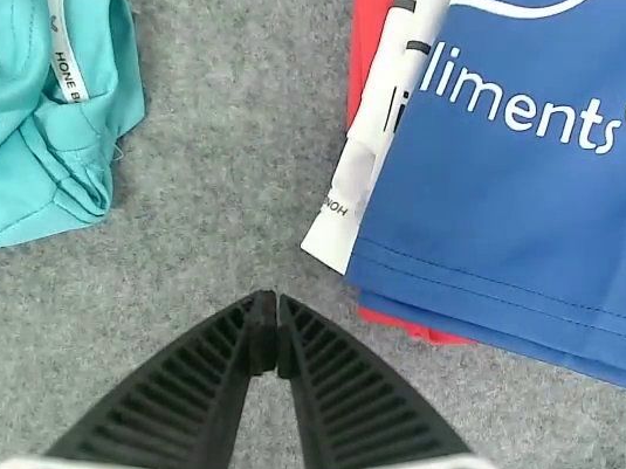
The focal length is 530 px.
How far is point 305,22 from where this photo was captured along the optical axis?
242 millimetres

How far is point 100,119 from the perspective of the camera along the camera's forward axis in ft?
0.668

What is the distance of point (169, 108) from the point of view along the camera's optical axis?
0.231 meters

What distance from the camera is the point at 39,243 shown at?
22.4cm

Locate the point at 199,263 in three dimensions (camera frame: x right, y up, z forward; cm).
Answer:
(-5.1, -1.3, 23.9)

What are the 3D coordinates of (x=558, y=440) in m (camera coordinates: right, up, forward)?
(0.131, -0.110, 0.286)

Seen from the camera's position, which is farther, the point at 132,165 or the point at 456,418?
the point at 456,418

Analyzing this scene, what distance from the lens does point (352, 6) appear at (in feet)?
0.807

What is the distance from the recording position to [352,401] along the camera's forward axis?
0.095 metres

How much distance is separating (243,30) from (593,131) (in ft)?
0.496

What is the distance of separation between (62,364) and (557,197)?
21.3cm

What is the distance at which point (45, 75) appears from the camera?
0.628 ft

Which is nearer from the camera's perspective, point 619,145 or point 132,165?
point 619,145

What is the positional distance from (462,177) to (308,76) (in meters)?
0.092

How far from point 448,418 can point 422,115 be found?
0.160 metres

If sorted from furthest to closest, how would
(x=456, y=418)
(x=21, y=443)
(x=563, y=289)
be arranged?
(x=456, y=418)
(x=21, y=443)
(x=563, y=289)

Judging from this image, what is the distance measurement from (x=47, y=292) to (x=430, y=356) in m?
0.180

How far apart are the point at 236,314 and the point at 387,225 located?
83 mm

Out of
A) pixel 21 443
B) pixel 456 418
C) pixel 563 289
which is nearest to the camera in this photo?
pixel 563 289

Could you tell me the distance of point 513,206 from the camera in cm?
19.6

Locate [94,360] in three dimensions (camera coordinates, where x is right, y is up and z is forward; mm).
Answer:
(-95, -55, 232)

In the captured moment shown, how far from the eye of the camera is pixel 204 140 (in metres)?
0.236

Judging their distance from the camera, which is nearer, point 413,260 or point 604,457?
point 413,260
